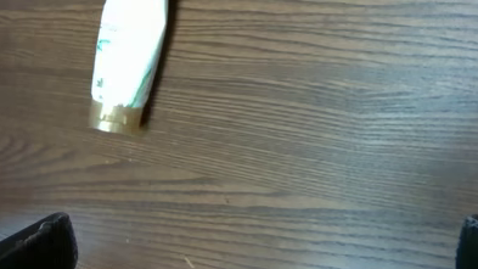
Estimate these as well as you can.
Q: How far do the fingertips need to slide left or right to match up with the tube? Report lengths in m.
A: left by 0.125 m
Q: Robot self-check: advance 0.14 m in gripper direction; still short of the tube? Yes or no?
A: yes
